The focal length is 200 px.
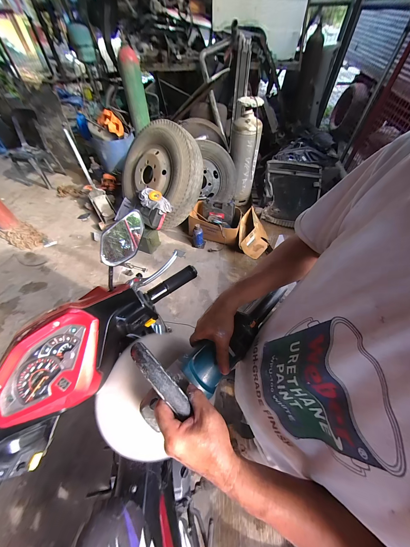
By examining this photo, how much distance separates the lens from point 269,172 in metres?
2.048

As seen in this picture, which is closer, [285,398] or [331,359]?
[331,359]

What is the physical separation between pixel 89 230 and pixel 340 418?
2370 mm

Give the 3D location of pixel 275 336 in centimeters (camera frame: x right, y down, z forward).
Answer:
(11.3, 10.1, 32.5)

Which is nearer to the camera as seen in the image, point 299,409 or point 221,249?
point 299,409

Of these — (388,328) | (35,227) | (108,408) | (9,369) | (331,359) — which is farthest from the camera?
(35,227)

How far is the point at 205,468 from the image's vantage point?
0.265m

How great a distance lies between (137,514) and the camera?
475mm

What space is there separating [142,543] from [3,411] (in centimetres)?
42.3

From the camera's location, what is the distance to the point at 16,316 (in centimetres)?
150.9

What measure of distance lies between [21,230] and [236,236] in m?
2.060

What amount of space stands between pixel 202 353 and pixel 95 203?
2271 mm

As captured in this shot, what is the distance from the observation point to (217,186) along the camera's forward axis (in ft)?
6.467

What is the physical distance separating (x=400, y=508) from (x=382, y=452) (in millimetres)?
40

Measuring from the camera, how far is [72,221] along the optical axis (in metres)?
2.175

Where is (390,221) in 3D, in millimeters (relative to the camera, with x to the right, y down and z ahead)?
(168, -47, 183)

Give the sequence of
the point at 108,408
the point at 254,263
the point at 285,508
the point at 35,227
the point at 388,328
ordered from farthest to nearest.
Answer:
the point at 35,227
the point at 254,263
the point at 108,408
the point at 285,508
the point at 388,328

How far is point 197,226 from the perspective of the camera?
181.4 cm

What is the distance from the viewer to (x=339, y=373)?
20.8 centimetres

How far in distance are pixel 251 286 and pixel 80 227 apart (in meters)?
2.260

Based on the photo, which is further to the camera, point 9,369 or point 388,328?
point 9,369

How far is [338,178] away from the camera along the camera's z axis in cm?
224.9

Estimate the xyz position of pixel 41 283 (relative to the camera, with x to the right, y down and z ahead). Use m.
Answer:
(-1.347, 0.084, 1.662)
